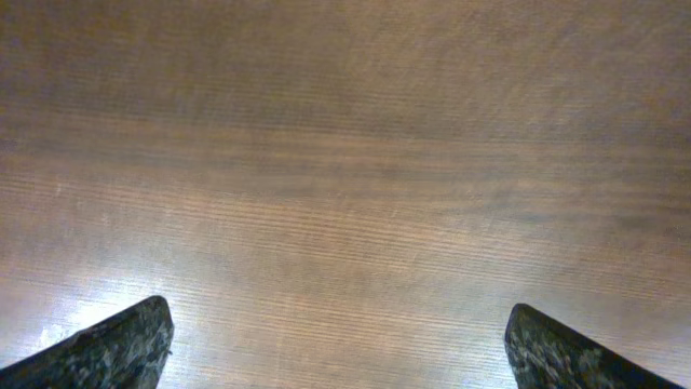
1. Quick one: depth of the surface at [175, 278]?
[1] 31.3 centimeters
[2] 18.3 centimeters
2
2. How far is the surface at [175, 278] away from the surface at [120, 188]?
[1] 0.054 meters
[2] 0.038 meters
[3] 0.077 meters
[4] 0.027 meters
1
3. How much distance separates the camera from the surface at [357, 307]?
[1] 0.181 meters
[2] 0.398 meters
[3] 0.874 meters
1
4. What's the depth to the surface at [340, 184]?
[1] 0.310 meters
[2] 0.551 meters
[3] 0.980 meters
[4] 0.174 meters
4
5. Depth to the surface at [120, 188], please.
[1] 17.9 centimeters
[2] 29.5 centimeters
1
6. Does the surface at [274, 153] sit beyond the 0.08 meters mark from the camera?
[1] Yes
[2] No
1
